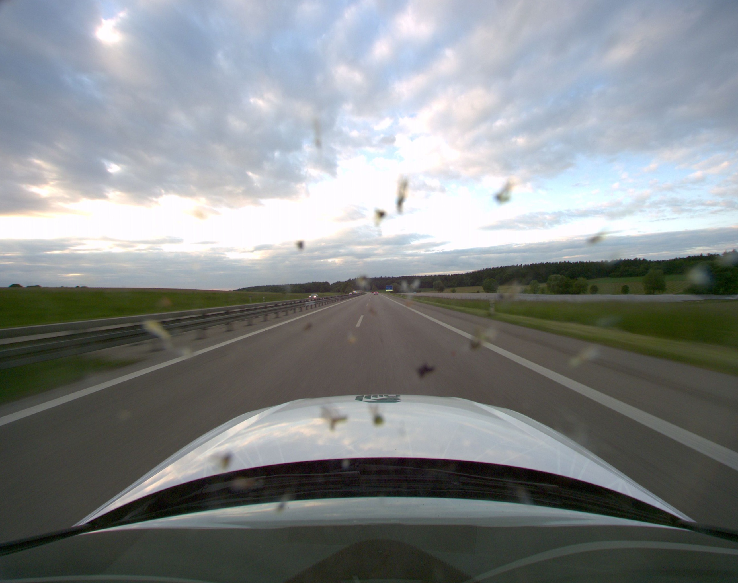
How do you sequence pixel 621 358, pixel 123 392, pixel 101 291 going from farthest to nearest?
pixel 101 291 > pixel 621 358 > pixel 123 392

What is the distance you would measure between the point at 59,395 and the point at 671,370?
34.3ft

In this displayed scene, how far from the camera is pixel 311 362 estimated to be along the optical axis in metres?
6.14

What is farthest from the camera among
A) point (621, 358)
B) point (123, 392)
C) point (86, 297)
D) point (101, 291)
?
point (101, 291)

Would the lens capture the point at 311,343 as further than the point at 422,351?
Yes

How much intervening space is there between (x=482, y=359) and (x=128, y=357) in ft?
30.0

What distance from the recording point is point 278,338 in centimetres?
945

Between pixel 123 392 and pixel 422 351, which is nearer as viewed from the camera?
pixel 123 392

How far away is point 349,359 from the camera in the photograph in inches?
252

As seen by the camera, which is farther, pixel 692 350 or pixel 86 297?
pixel 86 297

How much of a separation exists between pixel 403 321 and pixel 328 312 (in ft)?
30.0

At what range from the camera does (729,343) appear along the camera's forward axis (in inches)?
257

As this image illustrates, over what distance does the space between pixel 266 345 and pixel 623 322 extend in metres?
11.7

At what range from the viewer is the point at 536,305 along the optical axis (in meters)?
15.6

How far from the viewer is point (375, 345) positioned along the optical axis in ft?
26.4

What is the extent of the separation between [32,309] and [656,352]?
37.1 m

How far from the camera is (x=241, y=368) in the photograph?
5692 millimetres

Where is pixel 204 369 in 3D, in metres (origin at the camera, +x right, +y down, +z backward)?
(-3.52, 1.64, -5.73)

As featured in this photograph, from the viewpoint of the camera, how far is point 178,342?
981cm

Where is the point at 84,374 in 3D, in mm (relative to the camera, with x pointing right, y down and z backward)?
(-5732, 1662, -5471)

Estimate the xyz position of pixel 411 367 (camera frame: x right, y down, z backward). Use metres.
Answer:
(0.75, 1.55, -5.57)

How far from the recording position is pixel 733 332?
6504 mm

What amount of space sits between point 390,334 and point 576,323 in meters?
7.83
